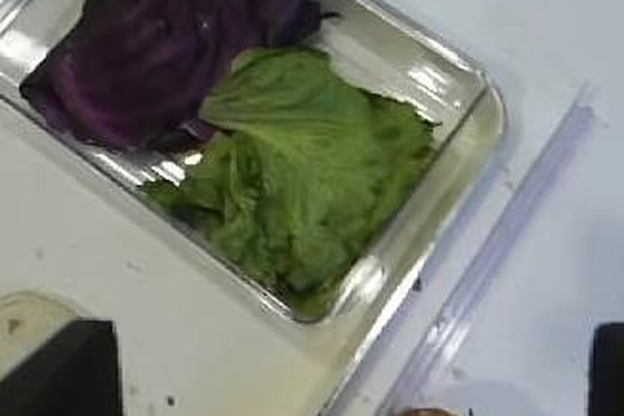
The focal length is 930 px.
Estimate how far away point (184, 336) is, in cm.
41.6
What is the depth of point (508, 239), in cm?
43.2
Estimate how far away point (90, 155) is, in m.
0.440
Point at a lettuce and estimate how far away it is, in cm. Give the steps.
Pixel: (306, 165)
Edges: (204, 100), (380, 228)
Span in pixels = √((380 − 204)² + (228 − 100)²) = 218 px
Physical span ≈ 9.6 cm
Depth = focal length × physical span ÷ span in pixels = 930 × 9.6 ÷ 218 = 41.0 cm
